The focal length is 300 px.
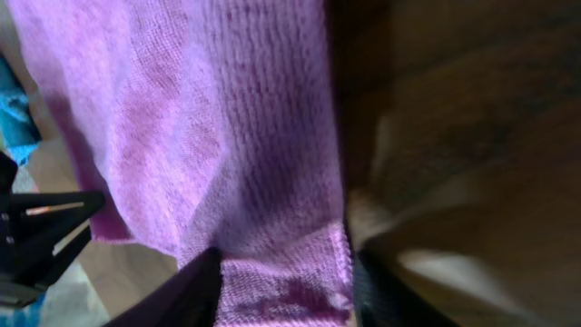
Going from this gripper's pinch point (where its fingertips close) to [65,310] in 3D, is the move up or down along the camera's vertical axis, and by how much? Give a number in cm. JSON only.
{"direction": "down", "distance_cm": 41.7}

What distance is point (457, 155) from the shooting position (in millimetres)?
64

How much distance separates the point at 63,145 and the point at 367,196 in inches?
14.85

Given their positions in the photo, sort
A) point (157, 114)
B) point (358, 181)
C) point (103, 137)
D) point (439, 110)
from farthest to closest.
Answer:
point (103, 137) → point (157, 114) → point (358, 181) → point (439, 110)

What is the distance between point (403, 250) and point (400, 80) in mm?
47

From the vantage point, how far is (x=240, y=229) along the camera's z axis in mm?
94

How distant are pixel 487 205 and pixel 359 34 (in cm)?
4.8

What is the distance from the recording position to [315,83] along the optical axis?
2.84 inches

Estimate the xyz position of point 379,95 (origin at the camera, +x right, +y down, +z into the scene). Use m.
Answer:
(0.022, -0.016, 0.071)

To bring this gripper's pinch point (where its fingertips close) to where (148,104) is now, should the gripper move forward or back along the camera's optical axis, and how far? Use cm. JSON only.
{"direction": "forward", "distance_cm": 3.7}

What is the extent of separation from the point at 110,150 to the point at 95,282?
25.44 inches

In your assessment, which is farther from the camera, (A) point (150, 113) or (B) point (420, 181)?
(A) point (150, 113)

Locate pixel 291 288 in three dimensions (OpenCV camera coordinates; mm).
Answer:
(1, 44, 102)

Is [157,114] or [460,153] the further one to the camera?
[157,114]

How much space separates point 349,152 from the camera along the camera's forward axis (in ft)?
0.27

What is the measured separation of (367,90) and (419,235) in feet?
0.13

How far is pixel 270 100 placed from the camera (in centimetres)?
7.5

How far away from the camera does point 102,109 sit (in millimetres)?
190

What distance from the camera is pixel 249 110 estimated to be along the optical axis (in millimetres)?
77

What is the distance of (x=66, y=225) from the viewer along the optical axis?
0.24m

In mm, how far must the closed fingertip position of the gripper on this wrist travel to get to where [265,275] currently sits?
12

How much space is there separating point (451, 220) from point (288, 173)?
4.3 cm

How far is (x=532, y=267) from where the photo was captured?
6.3 cm

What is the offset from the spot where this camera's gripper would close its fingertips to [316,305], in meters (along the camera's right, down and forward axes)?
(0.010, 0.015, 0.007)

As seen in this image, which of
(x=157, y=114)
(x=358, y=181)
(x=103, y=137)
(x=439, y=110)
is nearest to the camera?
(x=439, y=110)

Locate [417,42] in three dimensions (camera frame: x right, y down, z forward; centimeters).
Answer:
(2.7, -2.5, 6.1)

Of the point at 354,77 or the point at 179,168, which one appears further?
the point at 179,168
